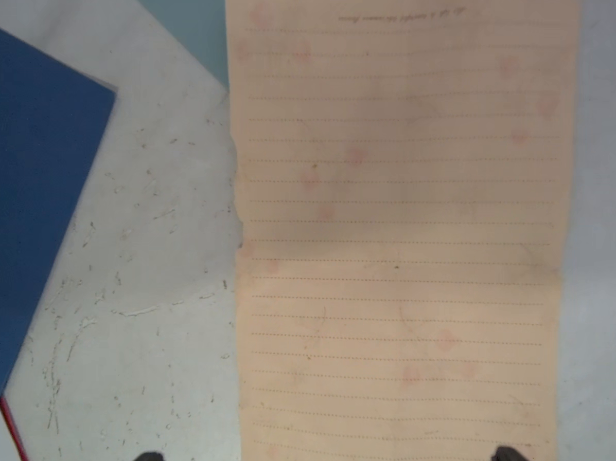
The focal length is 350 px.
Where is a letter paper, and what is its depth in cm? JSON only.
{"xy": [397, 237], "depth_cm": 15.3}
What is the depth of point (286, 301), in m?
0.159
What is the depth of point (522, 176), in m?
0.146
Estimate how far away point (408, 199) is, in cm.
15.1
